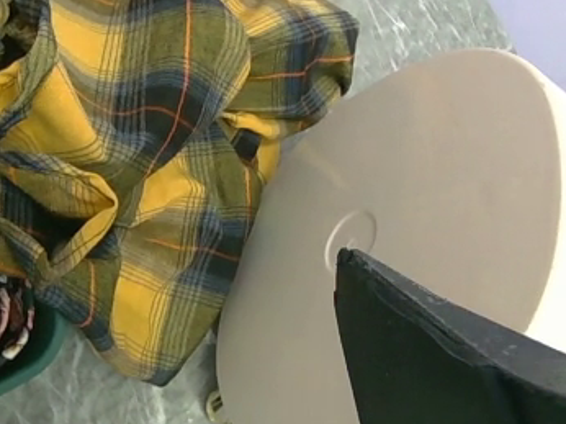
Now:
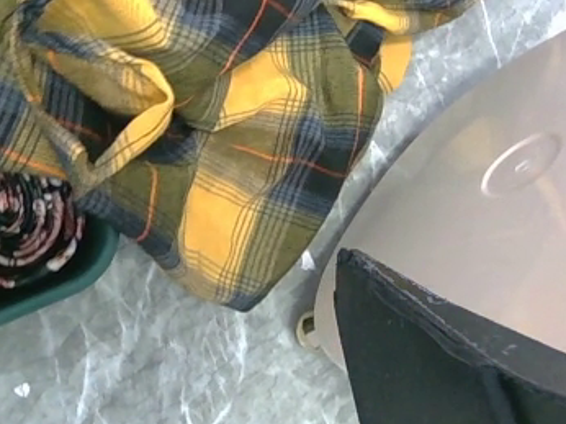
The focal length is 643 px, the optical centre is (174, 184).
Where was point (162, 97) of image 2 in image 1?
[109, 202]
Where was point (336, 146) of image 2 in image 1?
[232, 234]
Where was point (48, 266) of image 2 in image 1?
[4, 355]
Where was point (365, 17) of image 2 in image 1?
[245, 126]
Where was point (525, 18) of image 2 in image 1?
hidden
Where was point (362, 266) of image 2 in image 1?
on the gripper
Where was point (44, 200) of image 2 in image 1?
out of view
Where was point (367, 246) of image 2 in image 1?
[263, 318]
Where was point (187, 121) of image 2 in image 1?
hidden
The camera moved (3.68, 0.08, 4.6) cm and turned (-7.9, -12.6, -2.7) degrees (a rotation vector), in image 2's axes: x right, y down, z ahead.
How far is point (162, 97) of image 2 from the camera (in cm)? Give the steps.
Same point in image 1: (109, 202)
Lens distortion: small
Without the rotation = (109, 202) rotated by (7.9, 12.6, 2.7) degrees = (253, 113)
Parallax in x = 253 − 162 = 91 px
Pixels from centre = 253 − 174 = 79 px
Depth = (focal length × move right − pixels from centre × move ahead) ÷ parallax = (643 × 3.68 − 79 × 4.6) ÷ 91 = (2366.24 − 363.4) ÷ 91 = 2002.84 ÷ 91 = 22.0 cm
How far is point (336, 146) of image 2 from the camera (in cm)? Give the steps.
Same point in image 1: (232, 234)
Lens distortion: small
Without the rotation = (232, 234) rotated by (7.9, 12.6, 2.7) degrees = (379, 151)
Parallax in x = 379 − 336 = 43 px
Pixels from centre = 379 − 174 = 205 px
Depth = (focal length × move right − pixels from centre × move ahead) ÷ parallax = (643 × 3.68 − 205 × 4.6) ÷ 43 = (2366.24 − 943) ÷ 43 = 1423.24 ÷ 43 = 33.1 cm
